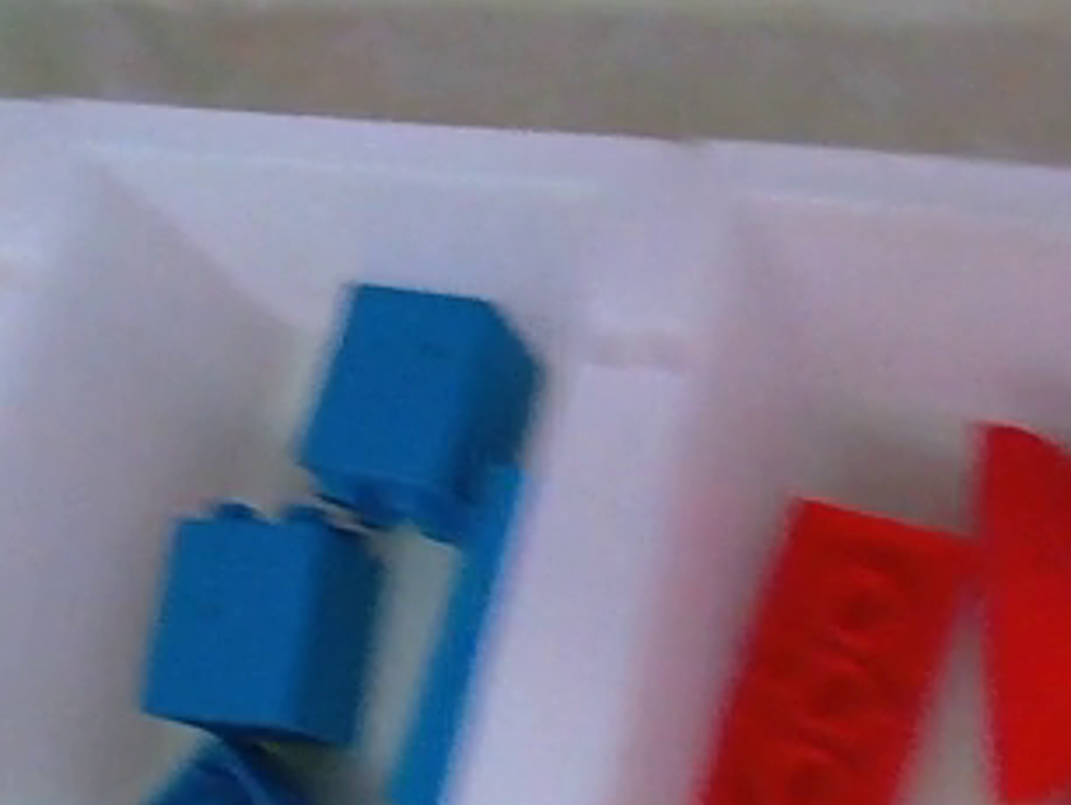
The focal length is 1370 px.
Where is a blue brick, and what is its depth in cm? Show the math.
Location: (432, 379)
Edges: (386, 524), (458, 298)
Size in the image = √((458 − 386)² + (524 − 298)²) = 237 px
True size ≈ 4.6 cm
Depth = focal length × true size / size in the image = 1370 × 4.6 / 237 = 26.6 cm
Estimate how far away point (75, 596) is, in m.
0.257
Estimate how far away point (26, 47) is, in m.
0.364
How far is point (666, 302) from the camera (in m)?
0.201
